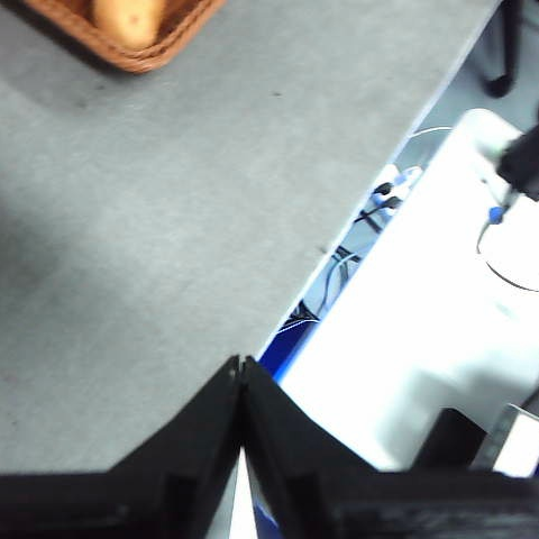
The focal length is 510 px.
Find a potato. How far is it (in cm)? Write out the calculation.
Pixel: (131, 21)
Edges: (96, 25), (160, 25)
Span in pixels = 160 - 96 = 64 px
Physical span: about 5.4 cm
Depth = focal length * physical span / span in pixels = 510 * 5.4 / 64 = 43.0 cm
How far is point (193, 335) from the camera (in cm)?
41.8
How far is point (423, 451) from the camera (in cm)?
42.4
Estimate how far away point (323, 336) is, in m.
0.440
